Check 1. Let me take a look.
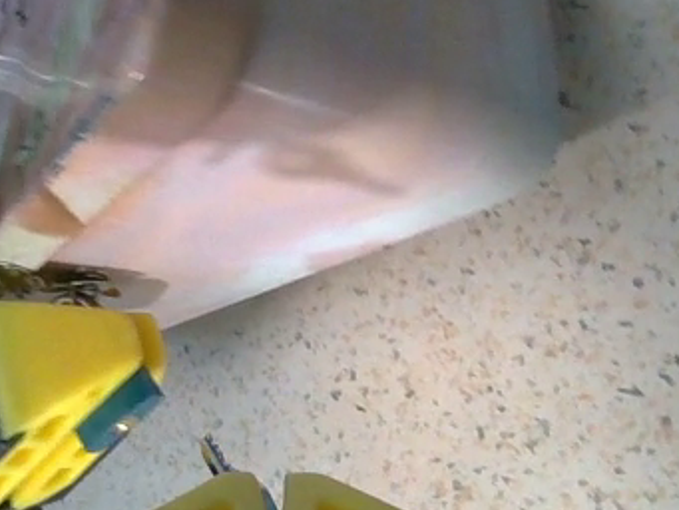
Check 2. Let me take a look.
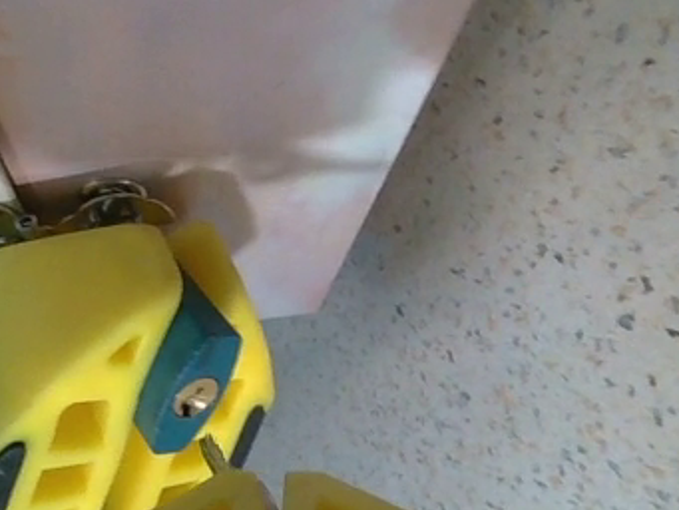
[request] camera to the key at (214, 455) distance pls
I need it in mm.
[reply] 143
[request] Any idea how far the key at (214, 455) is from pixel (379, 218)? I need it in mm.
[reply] 122
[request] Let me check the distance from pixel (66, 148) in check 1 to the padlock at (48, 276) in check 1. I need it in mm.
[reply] 78
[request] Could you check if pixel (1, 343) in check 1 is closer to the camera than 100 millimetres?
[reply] Nope
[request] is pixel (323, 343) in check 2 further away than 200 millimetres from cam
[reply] Yep
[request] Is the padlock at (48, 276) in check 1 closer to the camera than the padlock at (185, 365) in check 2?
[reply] Nope
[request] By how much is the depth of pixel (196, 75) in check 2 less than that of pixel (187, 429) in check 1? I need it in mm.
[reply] 206
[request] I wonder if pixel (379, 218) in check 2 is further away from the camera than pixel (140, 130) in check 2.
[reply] Yep
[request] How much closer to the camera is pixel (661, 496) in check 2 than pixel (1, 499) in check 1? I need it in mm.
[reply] 42
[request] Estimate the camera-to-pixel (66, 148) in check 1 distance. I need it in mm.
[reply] 129
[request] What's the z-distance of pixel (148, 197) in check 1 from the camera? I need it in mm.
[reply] 149
